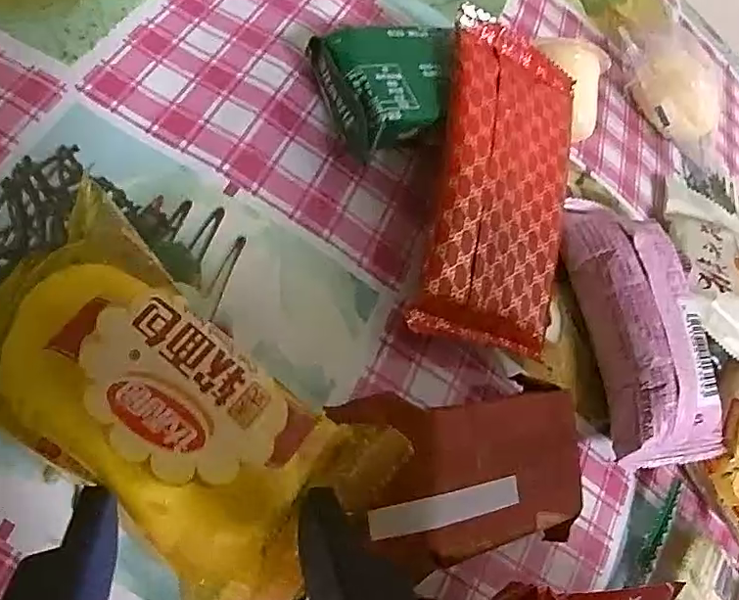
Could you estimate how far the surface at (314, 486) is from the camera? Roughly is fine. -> 113 mm
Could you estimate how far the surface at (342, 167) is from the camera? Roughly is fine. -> 202 mm
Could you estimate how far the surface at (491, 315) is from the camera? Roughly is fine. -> 191 mm
